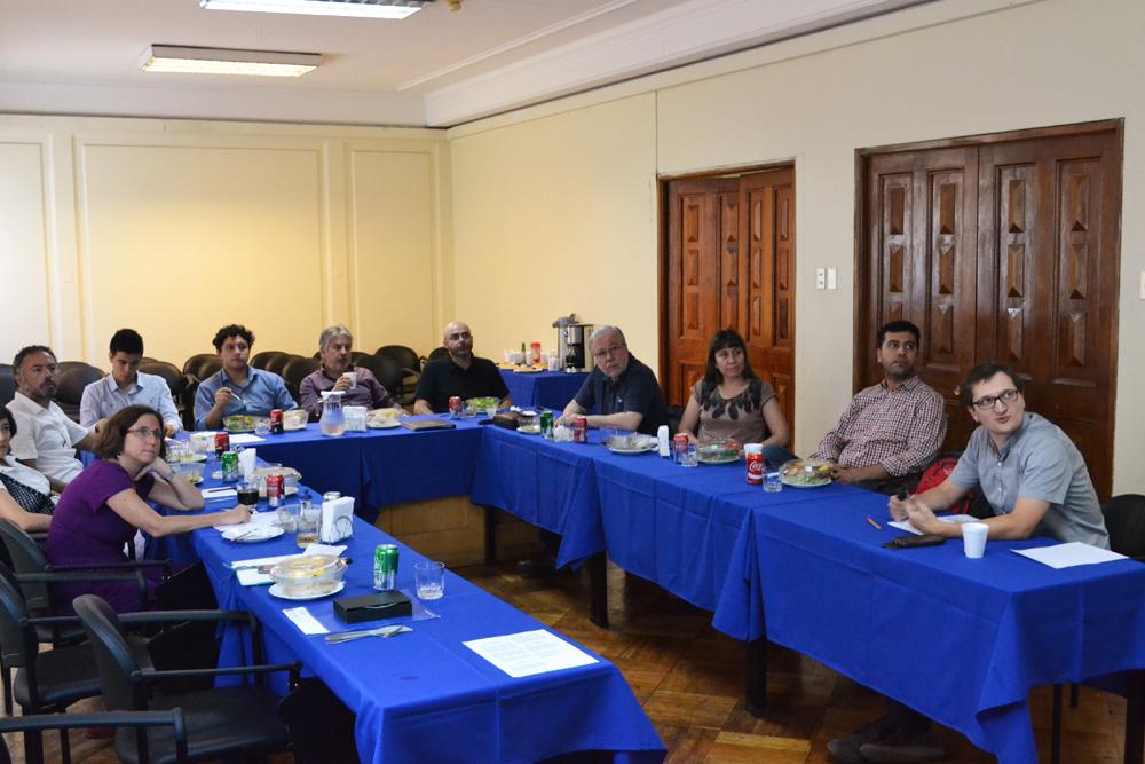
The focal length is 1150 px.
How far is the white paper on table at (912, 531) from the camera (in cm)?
355.5
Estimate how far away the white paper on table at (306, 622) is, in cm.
289.5
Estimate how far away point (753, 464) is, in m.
4.24
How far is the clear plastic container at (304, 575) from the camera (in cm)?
309.8
